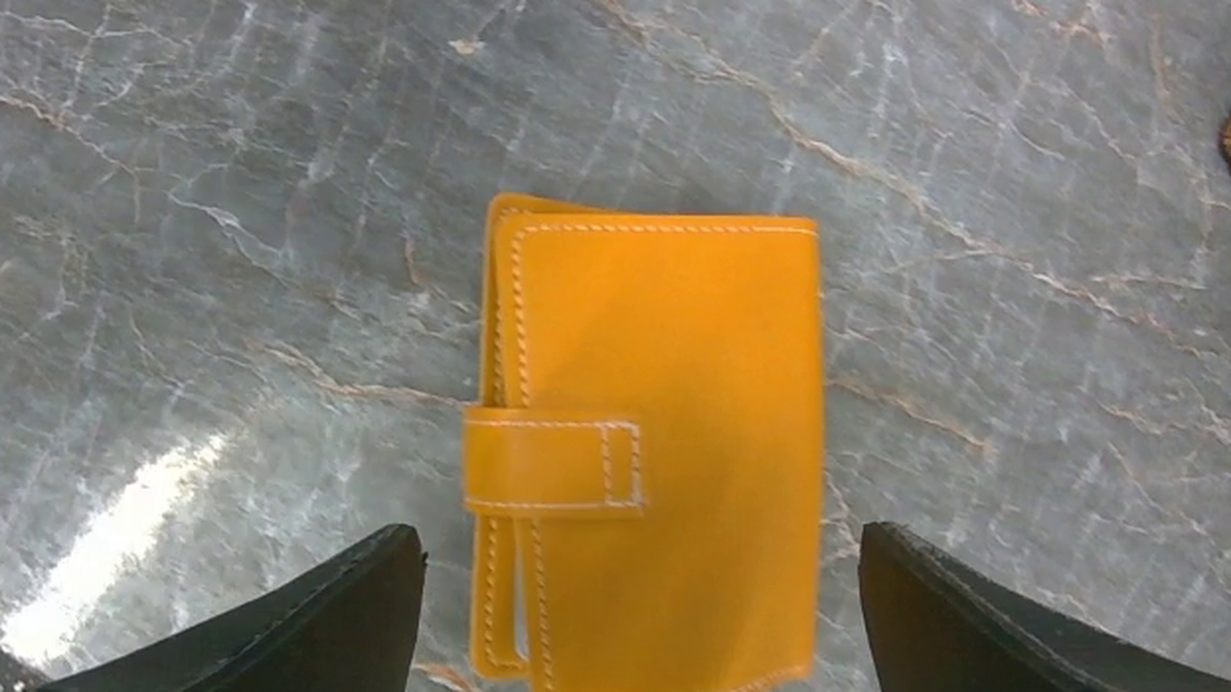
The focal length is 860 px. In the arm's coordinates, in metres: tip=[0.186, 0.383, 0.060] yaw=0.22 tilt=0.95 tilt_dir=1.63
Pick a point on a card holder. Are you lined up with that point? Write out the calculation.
Card holder: pixel (643, 422)
Going straight down, the gripper lands at: (617, 535)
Offset right in the picture ≈ 0.005 m
Offset up in the picture ≈ 0.022 m
Picture right, in the arm's axes = (cos(yaw), sin(yaw)) = (cos(0.22), sin(0.22)) = (0.976, 0.218)
Picture up, in the arm's axes = (-sin(yaw), cos(yaw)) = (-0.218, 0.976)
Move = offset right × picture right + offset up × picture up = 0.005 × (0.976, 0.218) + 0.022 × (-0.218, 0.976) = (0.000, 0.023) m
Goal = tip + move = (0.186, 0.383) + (0.000, 0.023) = (0.186, 0.406) m
Distance to move = √(0.000² + 0.023²) = 0.023 m
Lined up (within 0.02 m)? 0.023 ≥ 0.02, so no
